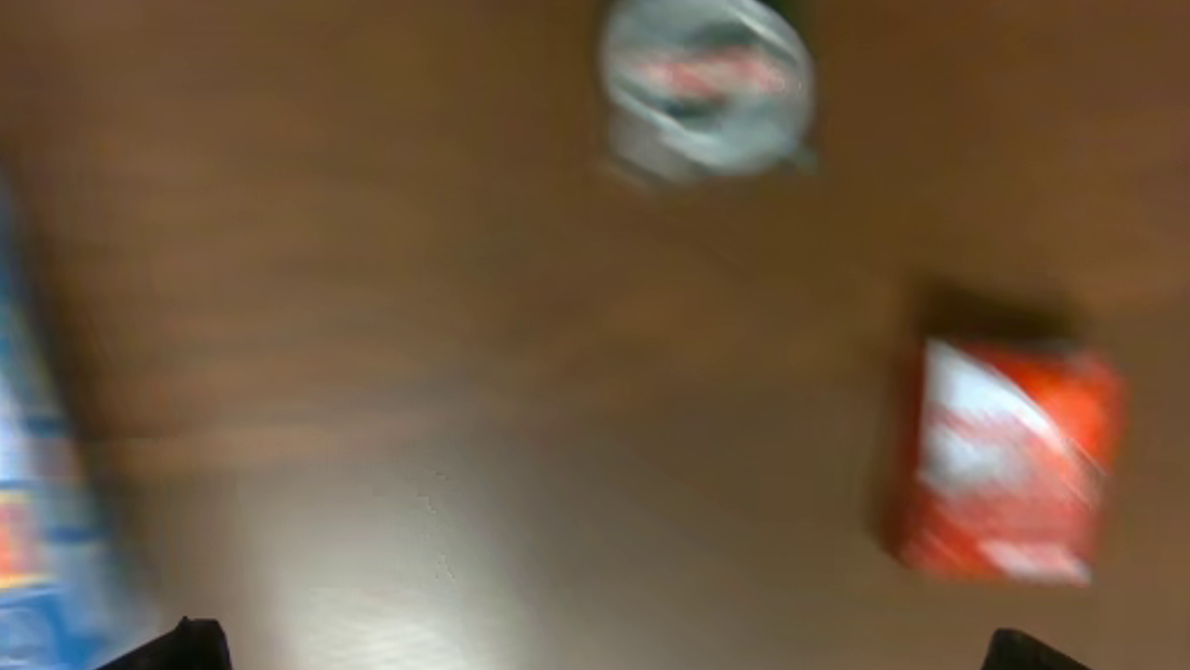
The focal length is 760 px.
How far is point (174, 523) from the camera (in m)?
0.290
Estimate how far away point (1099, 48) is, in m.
0.287
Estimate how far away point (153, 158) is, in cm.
26.4
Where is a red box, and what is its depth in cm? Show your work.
Pixel: (1017, 408)
Endpoints: (997, 576), (1025, 346)
Span in pixels = √((1025 - 997)² + (576 - 346)²) = 232 px
True span ≈ 8.9 cm
Depth = focal length × true span / span in pixels = 760 × 8.9 / 232 = 29.2 cm
